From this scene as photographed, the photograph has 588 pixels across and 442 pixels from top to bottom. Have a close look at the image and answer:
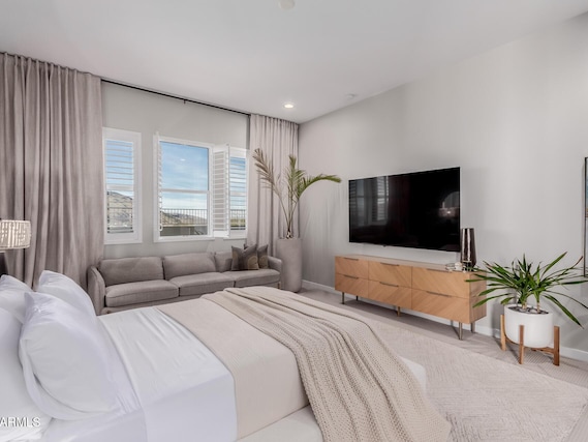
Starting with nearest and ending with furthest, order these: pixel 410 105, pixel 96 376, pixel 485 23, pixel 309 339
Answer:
pixel 96 376 < pixel 309 339 < pixel 485 23 < pixel 410 105

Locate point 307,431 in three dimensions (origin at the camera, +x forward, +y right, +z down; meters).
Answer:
(1.39, 0.06, 0.90)

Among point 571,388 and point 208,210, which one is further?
point 208,210

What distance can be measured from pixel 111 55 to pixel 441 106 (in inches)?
141

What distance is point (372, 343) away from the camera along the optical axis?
1.83 m

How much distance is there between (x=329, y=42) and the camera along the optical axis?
305cm

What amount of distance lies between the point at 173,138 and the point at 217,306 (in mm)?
3016

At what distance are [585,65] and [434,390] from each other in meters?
2.90

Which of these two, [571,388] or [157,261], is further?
[157,261]

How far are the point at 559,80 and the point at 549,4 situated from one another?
643 mm

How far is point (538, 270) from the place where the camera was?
9.04 feet

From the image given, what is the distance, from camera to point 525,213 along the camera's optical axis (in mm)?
3036

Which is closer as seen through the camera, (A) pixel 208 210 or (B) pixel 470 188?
(B) pixel 470 188

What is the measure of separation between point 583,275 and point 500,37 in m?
2.23

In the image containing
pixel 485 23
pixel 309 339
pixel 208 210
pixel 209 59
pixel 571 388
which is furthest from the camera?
pixel 208 210

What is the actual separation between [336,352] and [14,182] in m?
3.68

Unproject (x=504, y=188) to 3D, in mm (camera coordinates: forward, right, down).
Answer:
(3180, 2083, -318)

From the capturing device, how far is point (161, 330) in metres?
1.92

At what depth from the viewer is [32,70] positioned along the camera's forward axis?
3.45m

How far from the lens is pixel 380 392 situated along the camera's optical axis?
5.15 ft

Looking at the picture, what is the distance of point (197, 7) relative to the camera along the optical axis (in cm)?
256

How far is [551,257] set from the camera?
2.88 m

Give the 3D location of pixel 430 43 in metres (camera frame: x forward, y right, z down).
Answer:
(3.08, 1.30, -1.69)
